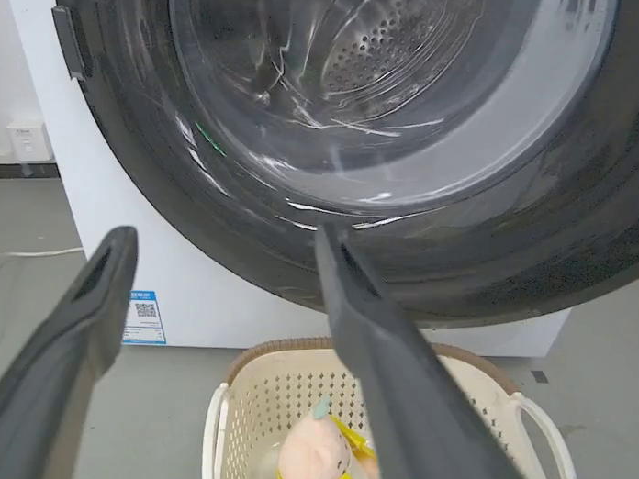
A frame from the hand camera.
From the lens, pixel 351,29 is about 17 in away.
Taking depth into account, pixel 118,405 and pixel 156,354 are 4 in apart.
By my estimate, pixel 347,94 is 18 in from the camera.
In camera coordinates, pixel 156,354 has a depth of 26 in.
The distance between the lens and pixel 140,361 is 25 in.
Looking through the camera, pixel 118,405 is about 23 in away.
